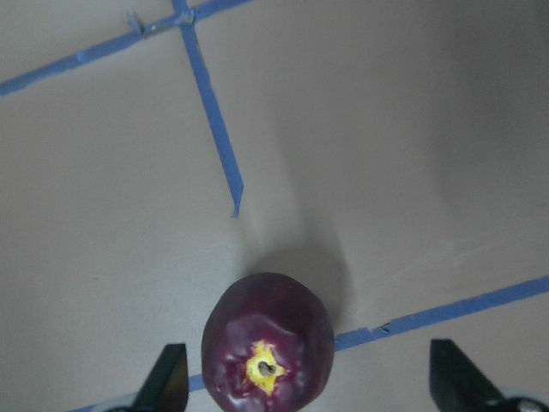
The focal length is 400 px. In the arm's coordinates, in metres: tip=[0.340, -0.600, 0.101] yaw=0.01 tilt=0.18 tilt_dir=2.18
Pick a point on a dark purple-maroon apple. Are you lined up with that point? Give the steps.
Dark purple-maroon apple: at (268, 339)
Where the gripper would land: (309, 317)
Offset right in the picture ≈ -0.021 m
Offset up in the picture ≈ -0.009 m
Picture right, in the arm's axes = (cos(yaw), sin(yaw)) = (cos(0.01), sin(0.01)) = (1.000, 0.010)
Picture up, in the arm's axes = (-sin(yaw), cos(yaw)) = (-0.010, 1.000)
Move = offset right × picture right + offset up × picture up = -0.021 × (1.000, 0.010) + (-0.009) × (-0.010, 1.000) = (-0.021, -0.009) m
New position = tip + move = (0.340, -0.600) + (-0.021, -0.009) = (0.319, -0.609) m
Distance to move = √((-0.021)² + (-0.009)²) = 0.023 m
Lined up (within 0.02 m)? 0.023 ≥ 0.02, so no
